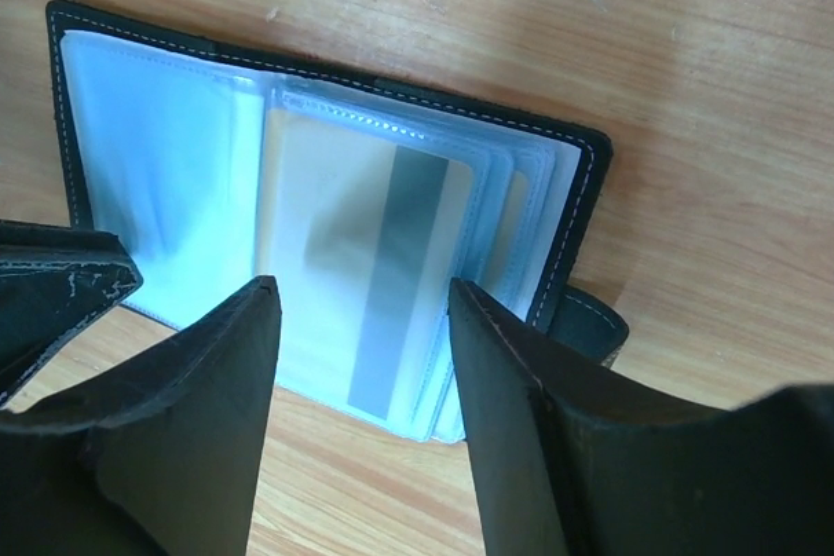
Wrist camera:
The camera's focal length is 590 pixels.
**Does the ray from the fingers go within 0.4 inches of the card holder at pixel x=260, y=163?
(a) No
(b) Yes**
a

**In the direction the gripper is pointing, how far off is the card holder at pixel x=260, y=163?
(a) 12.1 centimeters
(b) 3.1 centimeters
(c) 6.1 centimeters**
b

